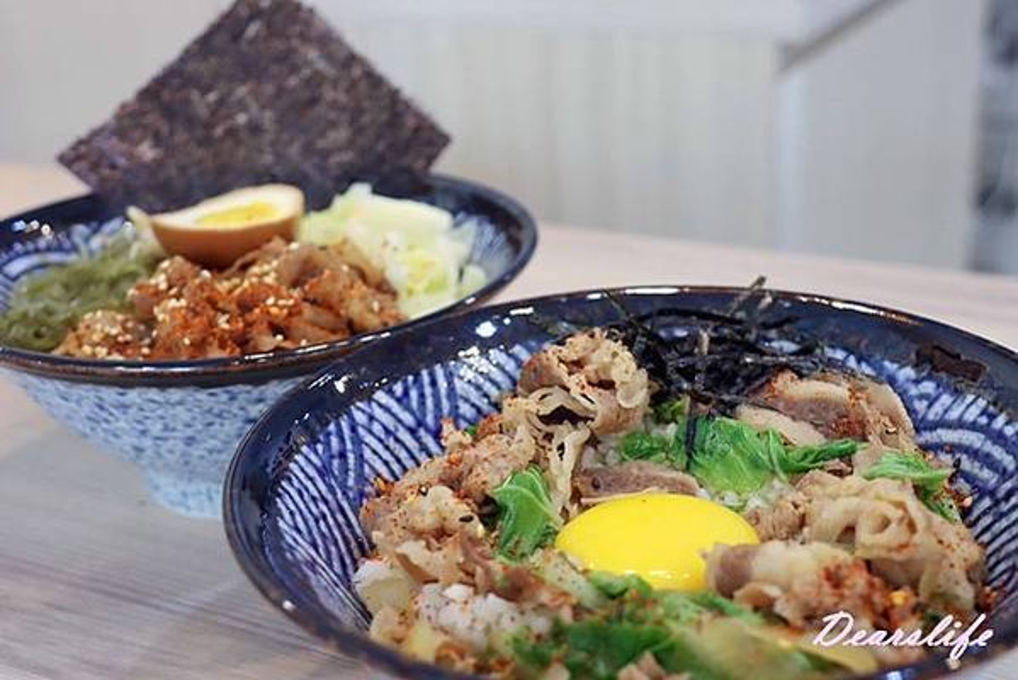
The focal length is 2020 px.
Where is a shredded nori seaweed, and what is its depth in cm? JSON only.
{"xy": [712, 349], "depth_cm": 49.7}
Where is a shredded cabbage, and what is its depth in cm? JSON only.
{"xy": [401, 245], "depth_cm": 60.7}
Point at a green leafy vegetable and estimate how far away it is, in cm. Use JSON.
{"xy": [752, 456], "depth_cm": 46.9}
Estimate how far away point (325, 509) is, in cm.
45.9
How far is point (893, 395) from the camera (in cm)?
47.9
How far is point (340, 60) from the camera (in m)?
0.664
